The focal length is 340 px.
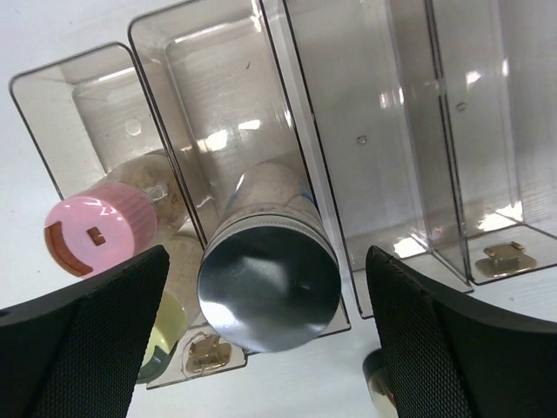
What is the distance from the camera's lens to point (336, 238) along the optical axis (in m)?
0.287

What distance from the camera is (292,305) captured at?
0.132 meters

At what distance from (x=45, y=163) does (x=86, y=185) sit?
0.035m

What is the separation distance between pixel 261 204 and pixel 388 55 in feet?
0.578

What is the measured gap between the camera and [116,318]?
102 mm

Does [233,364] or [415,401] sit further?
[233,364]

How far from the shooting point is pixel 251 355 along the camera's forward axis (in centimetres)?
32.0

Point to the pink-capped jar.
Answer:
(100, 235)

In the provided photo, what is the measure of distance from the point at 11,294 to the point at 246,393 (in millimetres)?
233

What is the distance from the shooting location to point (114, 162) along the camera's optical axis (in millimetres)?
271

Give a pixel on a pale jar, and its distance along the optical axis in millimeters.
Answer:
(270, 283), 130 millimeters

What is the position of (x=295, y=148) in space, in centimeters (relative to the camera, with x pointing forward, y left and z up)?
(26.8, -1.3, 5.0)

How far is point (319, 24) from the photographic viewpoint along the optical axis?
245mm

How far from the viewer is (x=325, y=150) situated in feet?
0.881

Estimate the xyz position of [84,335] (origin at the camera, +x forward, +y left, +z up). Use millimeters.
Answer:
(86, 49, -31)

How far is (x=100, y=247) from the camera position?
0.173 metres

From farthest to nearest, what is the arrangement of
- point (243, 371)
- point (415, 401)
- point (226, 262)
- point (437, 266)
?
point (243, 371) → point (437, 266) → point (226, 262) → point (415, 401)

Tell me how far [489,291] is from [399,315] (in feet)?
0.830

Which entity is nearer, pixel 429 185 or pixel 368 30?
pixel 368 30
